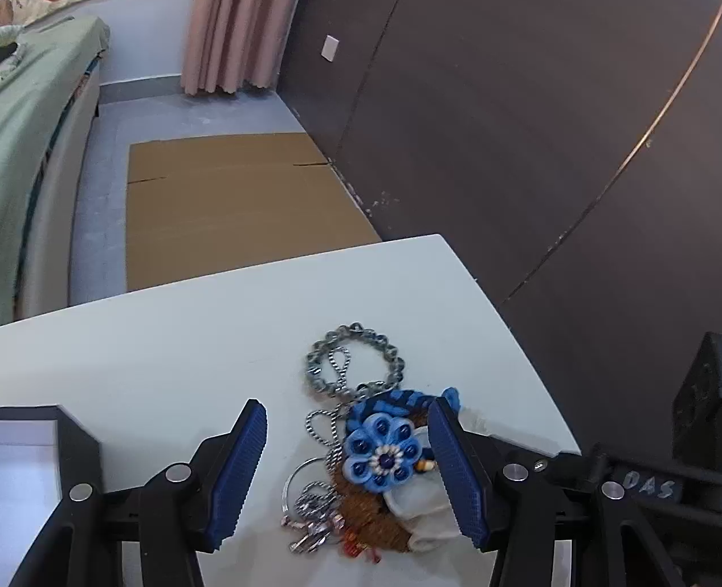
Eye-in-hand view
What's the z-distance of point (330, 63) from the camera in cm?
Answer:
Around 106.0 cm.
What's the z-distance of point (326, 382) from the camera in cm?
Answer:
Around 20.7 cm.
What's the z-distance of point (491, 299) from the camera in cm?
Answer:
Around 73.1 cm.
What's the z-distance of point (447, 579) from the camera in cm?
Answer:
Around 15.4 cm.
What's the z-distance of point (621, 221) from the camera in cm?
Answer:
Around 45.7 cm.
What's the z-distance of point (113, 194) from the camera in cm?
Answer:
Around 80.8 cm.
Could you tell me how far apart point (266, 522) and point (326, 382) really are in cm?
Answer:
approx 9.1 cm
